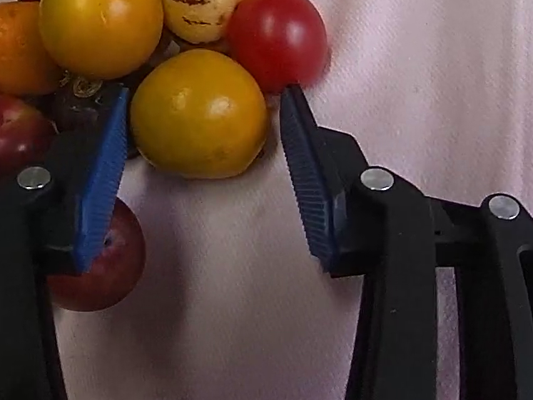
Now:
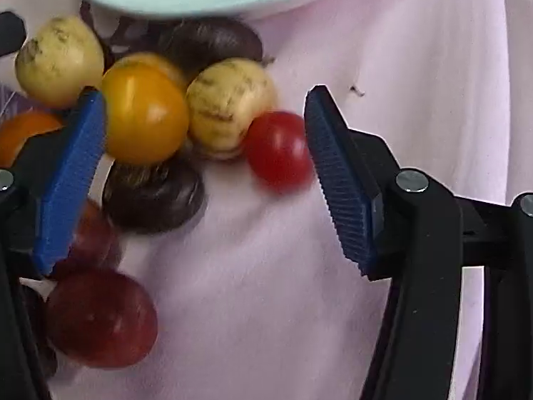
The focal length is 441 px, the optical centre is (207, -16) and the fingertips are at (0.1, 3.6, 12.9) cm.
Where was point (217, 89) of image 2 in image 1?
out of view
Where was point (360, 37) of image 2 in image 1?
out of view
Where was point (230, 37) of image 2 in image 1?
out of view
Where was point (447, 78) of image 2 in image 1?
out of view
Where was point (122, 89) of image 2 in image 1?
out of view
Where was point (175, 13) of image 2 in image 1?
out of view
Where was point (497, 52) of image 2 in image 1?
out of view
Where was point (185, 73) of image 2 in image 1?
out of view
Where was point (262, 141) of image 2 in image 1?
[249, 28]
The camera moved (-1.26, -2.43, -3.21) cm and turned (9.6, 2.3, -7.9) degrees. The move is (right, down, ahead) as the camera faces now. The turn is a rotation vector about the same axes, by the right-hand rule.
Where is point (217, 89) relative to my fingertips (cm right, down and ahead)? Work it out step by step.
Same point in image 1: out of view, so can't triangulate
Depth ≈ 16.1 cm
Right of the camera = (x − centre x) × depth / focal length = (217 − 207) × 16.1 / 441 = 0.4 cm
Down from the camera = (y − centre y) × depth / focal length = (89 − (-16)) × 16.1 / 441 = 3.8 cm
Offset = (right, down, depth) − fingertips = (0.4, 3.8, 16.1) − (0.1, 3.6, 12.9) = (0.3, 0.2, 3.2) cm
Would the fingertips close on that exact spot? no
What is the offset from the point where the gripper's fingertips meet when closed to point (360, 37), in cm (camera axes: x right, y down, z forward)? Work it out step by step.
Same point in image 1: out of view, so can't triangulate
Depth ≈ 20.4 cm
Right of the camera ≈ 7.4 cm
Down from the camera ≈ 2.6 cm
Offset = (right, down, depth) − fingertips = (7.4, 2.6, 20.4) − (0.1, 3.6, 12.9) = (7.3, -1.0, 7.5) cm
Would the fingertips close on that exact spot? no
